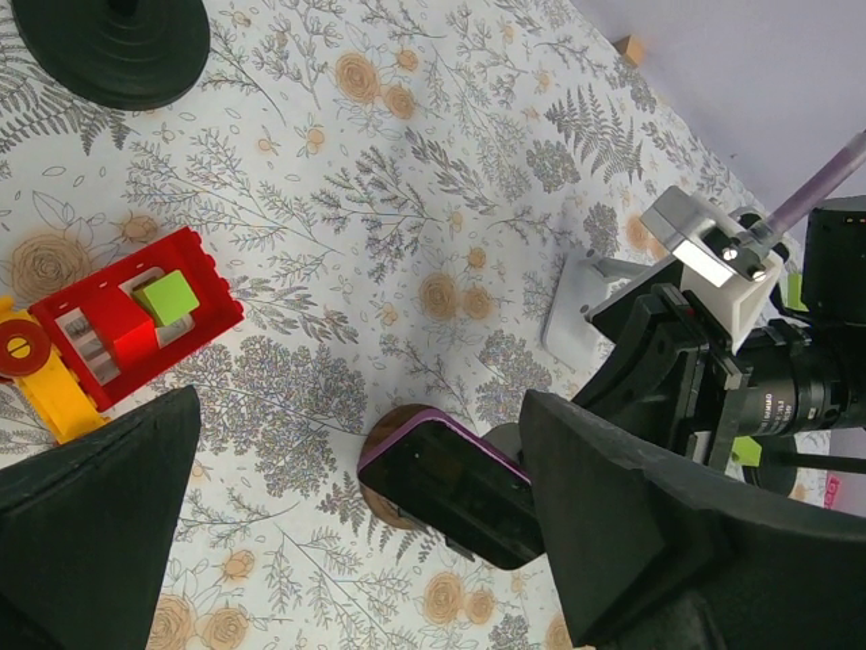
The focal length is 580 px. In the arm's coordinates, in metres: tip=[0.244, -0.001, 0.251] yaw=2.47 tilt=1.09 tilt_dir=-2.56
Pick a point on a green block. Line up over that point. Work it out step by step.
Green block: pixel (168, 298)
Spot straight below the gripper: (155, 403)
Offset right in the image ≈ -0.002 m
Offset up in the image ≈ 0.059 m
Image right, in the arm's axes = (cos(yaw), sin(yaw)) = (cos(2.47), sin(2.47)) = (-0.783, 0.622)
Image up, in the arm's axes = (-sin(yaw), cos(yaw)) = (-0.622, -0.783)
Move = offset right × image right + offset up × image up = -0.002 × (-0.783, 0.622) + 0.059 × (-0.622, -0.783) = (-0.035, -0.047) m
New position = tip + move = (0.244, -0.001) + (-0.035, -0.047) = (0.209, -0.048) m
Distance to move = √((-0.035)² + (-0.047)²) = 0.059 m
Lined up already (within 0.02 m)? 0.059 ≥ 0.02, so no
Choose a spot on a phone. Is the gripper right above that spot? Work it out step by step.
Phone: pixel (455, 484)
Spot straight below the gripper: (155, 403)
Offset right in the image ≈ 0.153 m
Offset up in the image ≈ -0.046 m
Image right, in the arm's axes = (cos(yaw), sin(yaw)) = (cos(2.47), sin(2.47)) = (-0.783, 0.622)
Image up, in the arm's axes = (-sin(yaw), cos(yaw)) = (-0.622, -0.783)
Move = offset right × image right + offset up × image up = 0.153 × (-0.783, 0.622) + (-0.046) × (-0.622, -0.783) = (-0.091, 0.131) m
New position = tip + move = (0.244, -0.001) + (-0.091, 0.131) = (0.153, 0.130) m
Distance to move = √((-0.091)² + 0.131²) = 0.160 m
Lined up (within 0.02 m)? 0.160 ≥ 0.02, so no
